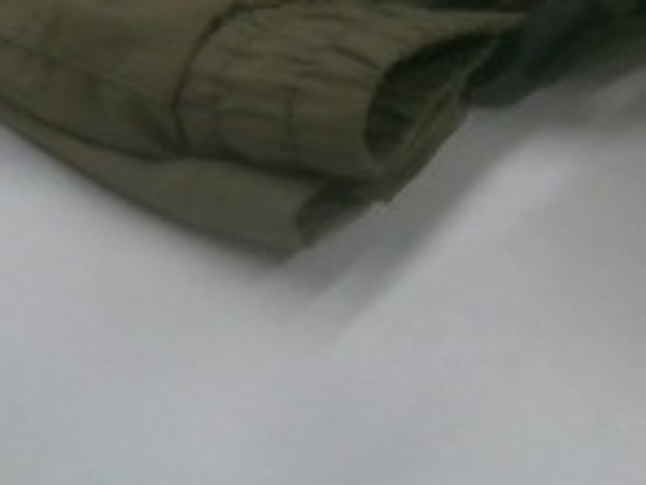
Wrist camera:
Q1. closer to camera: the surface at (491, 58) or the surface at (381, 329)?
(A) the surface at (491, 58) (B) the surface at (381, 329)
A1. (B)

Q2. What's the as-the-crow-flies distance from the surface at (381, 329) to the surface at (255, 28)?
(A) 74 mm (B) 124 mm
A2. (A)

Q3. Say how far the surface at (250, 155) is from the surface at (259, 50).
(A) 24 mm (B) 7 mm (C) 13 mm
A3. (A)

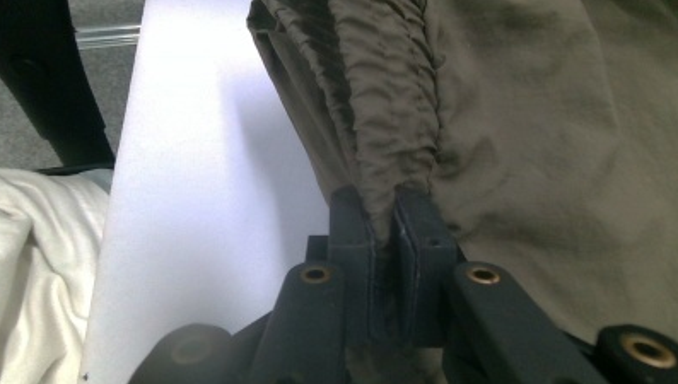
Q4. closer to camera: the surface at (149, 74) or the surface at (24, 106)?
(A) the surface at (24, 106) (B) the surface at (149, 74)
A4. (B)

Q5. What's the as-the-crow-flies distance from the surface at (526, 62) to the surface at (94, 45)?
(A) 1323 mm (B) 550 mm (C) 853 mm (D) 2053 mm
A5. (A)

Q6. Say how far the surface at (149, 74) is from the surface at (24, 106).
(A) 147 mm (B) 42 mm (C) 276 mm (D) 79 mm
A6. (C)

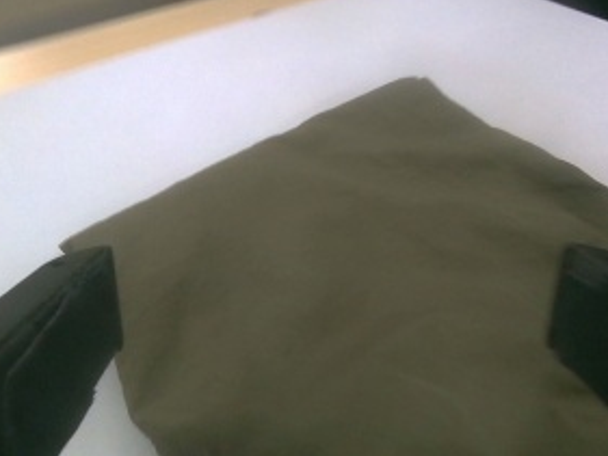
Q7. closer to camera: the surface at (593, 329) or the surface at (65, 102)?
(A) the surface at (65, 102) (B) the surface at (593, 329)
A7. (B)

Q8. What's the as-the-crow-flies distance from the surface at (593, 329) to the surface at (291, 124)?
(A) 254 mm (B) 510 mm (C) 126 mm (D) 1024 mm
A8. (A)

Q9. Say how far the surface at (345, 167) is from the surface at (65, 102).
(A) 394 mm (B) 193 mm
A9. (B)

